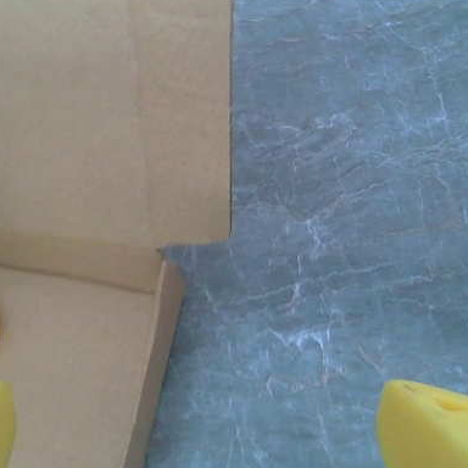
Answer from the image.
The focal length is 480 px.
**Question:** is the plain brown cardboard paper box at pixel [14, 95] on the right or left of the robot hand in this shot? Format: JSON
**Answer:** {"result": "left"}

**Question:** Down or up — which way should the gripper shift in the frame to retreat from the plain brown cardboard paper box at pixel [14, 95]? Format: JSON
**Answer:** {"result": "down"}

